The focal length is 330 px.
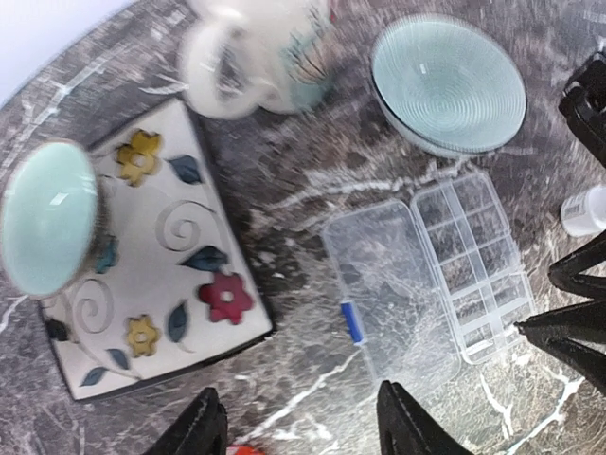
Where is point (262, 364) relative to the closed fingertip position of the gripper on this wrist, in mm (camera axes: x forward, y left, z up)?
(128, 26, -44)

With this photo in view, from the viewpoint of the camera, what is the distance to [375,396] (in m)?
0.207

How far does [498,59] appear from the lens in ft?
0.600

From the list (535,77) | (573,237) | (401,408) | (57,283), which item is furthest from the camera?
(535,77)

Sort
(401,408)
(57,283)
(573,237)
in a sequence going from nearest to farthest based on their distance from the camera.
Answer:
(401,408), (57,283), (573,237)

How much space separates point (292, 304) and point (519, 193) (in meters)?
0.199

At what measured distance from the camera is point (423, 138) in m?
0.175

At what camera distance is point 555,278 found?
148 millimetres

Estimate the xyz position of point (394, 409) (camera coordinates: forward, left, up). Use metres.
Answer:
(0.079, -0.028, -0.051)

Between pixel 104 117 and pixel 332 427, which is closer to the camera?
pixel 332 427

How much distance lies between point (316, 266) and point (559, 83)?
0.988 ft

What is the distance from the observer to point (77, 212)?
22.4cm

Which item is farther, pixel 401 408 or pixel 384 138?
pixel 384 138

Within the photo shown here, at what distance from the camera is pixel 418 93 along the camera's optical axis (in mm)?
224

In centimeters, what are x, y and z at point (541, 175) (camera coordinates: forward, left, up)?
(21.6, -20.7, 4.4)

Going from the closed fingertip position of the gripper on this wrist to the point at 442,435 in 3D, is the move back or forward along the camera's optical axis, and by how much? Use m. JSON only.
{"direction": "back", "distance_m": 0.032}

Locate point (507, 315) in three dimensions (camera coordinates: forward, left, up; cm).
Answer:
(20.3, -16.0, -6.5)

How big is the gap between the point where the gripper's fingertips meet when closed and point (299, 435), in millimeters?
152

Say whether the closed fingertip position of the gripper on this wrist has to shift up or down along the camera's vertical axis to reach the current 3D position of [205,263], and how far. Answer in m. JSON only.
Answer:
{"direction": "up", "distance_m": 0.029}

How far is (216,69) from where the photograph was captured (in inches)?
5.29

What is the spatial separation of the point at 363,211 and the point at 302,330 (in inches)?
3.73

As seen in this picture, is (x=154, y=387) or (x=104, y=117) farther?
(x=104, y=117)

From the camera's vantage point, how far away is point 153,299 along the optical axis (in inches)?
9.04

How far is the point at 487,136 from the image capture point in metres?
0.183

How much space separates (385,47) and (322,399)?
24.9 cm

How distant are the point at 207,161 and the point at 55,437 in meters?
0.330

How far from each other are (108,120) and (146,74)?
60 millimetres
